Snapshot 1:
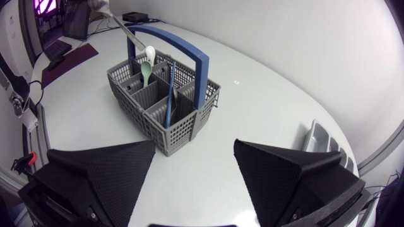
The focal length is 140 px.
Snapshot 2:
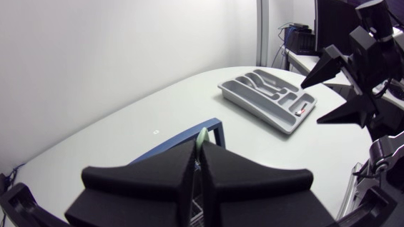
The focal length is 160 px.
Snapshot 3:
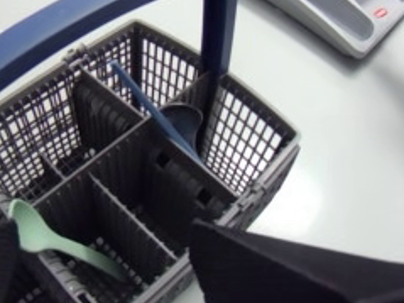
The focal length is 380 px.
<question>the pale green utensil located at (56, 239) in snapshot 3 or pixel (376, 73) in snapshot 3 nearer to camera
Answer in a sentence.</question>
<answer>I'd say the pale green utensil located at (56, 239) in snapshot 3.</answer>
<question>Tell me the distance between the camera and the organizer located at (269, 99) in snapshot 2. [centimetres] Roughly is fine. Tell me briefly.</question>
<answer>Depth: 57 cm.</answer>
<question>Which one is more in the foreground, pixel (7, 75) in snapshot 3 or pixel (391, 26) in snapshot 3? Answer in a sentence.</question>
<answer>That would be pixel (7, 75) in snapshot 3.</answer>
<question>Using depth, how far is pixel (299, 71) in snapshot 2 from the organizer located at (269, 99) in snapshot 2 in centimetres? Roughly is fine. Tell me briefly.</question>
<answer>Approximately 77 cm.</answer>
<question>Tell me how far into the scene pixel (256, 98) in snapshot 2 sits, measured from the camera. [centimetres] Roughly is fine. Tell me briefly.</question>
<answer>Somewhere near 62 cm.</answer>
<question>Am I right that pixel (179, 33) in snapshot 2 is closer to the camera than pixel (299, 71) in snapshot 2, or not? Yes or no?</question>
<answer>Yes.</answer>
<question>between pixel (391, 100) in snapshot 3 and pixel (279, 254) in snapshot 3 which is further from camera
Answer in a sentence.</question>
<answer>Pixel (391, 100) in snapshot 3 is further away.</answer>
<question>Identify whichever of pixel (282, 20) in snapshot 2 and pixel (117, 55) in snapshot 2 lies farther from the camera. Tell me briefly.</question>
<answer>pixel (282, 20) in snapshot 2</answer>
